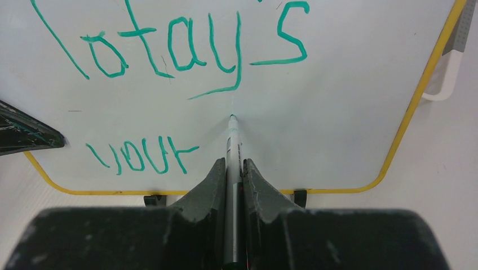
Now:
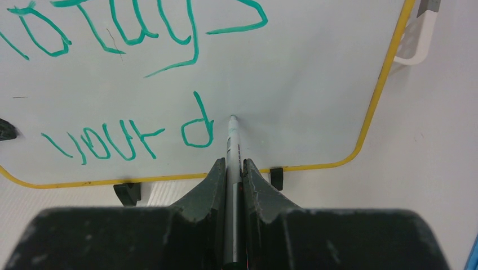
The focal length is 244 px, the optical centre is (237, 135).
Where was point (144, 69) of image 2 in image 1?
[189, 92]
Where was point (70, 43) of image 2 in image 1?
[127, 67]
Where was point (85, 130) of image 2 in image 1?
[125, 143]
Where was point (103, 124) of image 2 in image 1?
[143, 138]
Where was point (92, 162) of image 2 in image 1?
[127, 173]
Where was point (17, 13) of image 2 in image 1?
[87, 40]
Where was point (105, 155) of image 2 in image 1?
[139, 167]
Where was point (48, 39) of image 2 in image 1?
[109, 62]
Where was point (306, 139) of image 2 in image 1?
[332, 165]
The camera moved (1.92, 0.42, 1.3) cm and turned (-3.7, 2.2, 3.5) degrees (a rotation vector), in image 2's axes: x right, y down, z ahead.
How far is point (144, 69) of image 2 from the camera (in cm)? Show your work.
Match in image 1: (189, 92)
Lens distortion: small
Without the rotation = (189, 92) rotated by (3.7, -2.2, -3.5) degrees = (175, 78)
Parallax in x = 175 − 144 = 31 px
Pixels from centre = 175 − 237 = -62 px
Depth = (focal length × move right − pixels from centre × move ahead) / parallax = (244 × 1.92 − (-62) × 1.3) / 31 = (468.48 − (-80.6)) / 31 = 549.08 / 31 = 17.7 cm
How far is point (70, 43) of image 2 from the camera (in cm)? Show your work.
Match in image 1: (127, 67)
Lens distortion: small
Without the rotation = (127, 67) rotated by (3.7, -2.2, -3.5) degrees = (109, 56)
Parallax in x = 109 − 70 = 39 px
Pixels from centre = 109 − 237 = -128 px
Depth = (focal length × move right − pixels from centre × move ahead) / parallax = (244 × 1.92 − (-128) × 1.3) / 39 = (468.48 − (-166.4)) / 39 = 634.88 / 39 = 16.3 cm
